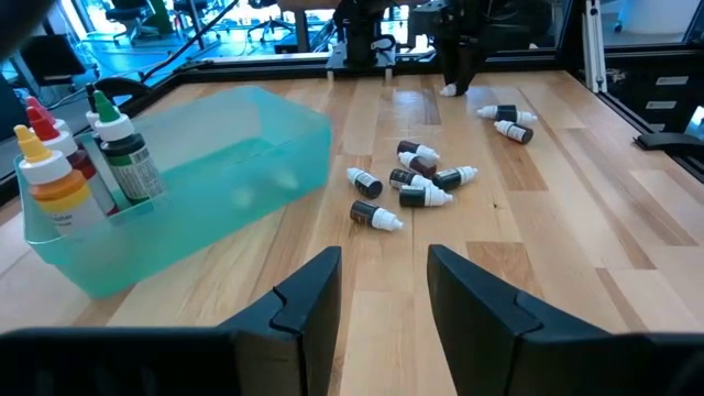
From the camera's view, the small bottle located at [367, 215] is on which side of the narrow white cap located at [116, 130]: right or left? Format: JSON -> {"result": "right"}
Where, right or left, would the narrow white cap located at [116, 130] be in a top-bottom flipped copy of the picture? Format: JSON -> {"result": "left"}
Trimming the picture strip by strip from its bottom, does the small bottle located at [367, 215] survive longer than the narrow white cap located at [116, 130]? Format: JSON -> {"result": "no"}
